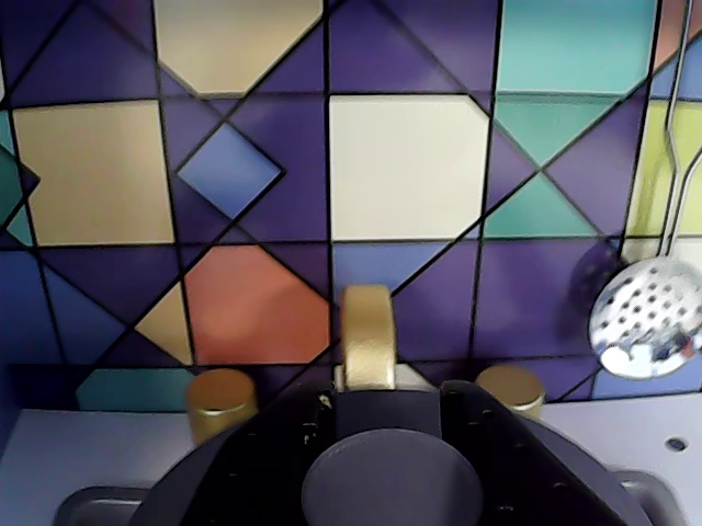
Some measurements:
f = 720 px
### Is the gold faucet at x=369, y=334 set back farther from the camera than the hanging skimmer at x=644, y=319?
(a) Yes
(b) No
(b)

### Need depth of the surface at x=295, y=252 from the camera.
(a) 19 centimeters
(b) 28 centimeters
(c) 40 centimeters
(d) 13 centimeters
(b)

### What's the distance to the surface at x=99, y=381 from the camera position?
(a) 3 centimeters
(b) 6 centimeters
(c) 31 centimeters
(d) 14 centimeters
(c)

### Out of the surface at x=681, y=224 and the surface at x=494, y=43, which is closer in?
(a) the surface at x=494, y=43
(b) the surface at x=681, y=224
(a)

